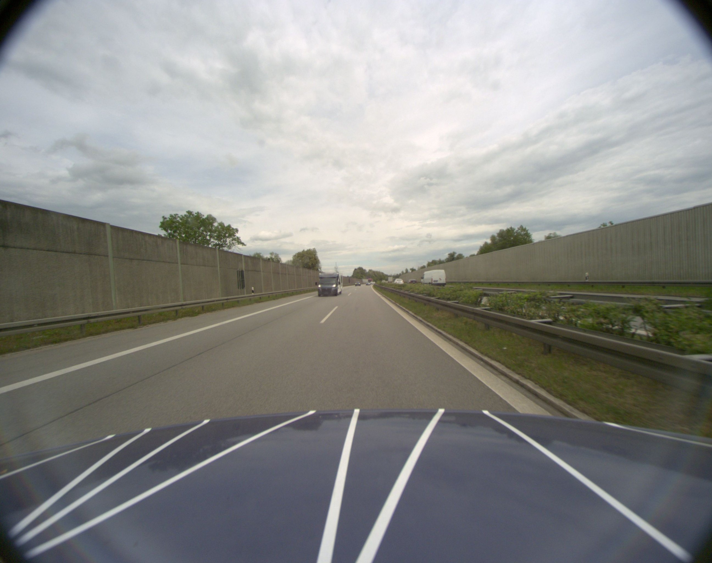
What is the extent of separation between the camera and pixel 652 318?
3412mm

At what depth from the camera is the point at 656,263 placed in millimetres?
14763

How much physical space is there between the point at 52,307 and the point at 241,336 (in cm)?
673

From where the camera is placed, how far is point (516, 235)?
69.5 m

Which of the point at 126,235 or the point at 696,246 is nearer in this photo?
the point at 126,235

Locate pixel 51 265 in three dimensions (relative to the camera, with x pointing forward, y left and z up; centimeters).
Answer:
(854, 1046, 65)

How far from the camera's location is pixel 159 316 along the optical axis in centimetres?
1155

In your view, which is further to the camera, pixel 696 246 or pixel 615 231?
pixel 615 231

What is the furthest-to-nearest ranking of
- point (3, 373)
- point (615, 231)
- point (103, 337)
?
point (615, 231)
point (103, 337)
point (3, 373)

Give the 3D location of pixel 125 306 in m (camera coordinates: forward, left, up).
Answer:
(11.14, 10.32, -0.97)

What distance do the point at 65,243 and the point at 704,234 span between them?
92.8 ft

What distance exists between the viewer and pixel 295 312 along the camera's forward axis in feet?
44.3

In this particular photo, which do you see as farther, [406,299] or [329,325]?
[406,299]

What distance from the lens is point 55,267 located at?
28.4ft

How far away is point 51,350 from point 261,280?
762 inches

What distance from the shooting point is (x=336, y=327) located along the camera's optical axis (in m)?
9.15

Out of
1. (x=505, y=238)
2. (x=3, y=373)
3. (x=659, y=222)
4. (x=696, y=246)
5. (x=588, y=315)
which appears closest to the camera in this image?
(x=588, y=315)

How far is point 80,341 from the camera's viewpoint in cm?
765

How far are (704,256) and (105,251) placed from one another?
2824cm

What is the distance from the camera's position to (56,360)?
587 centimetres

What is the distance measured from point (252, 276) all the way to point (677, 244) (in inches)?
1165

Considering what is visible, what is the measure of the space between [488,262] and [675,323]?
113ft

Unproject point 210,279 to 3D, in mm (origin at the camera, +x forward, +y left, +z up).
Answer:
(17454, 10260, 303)
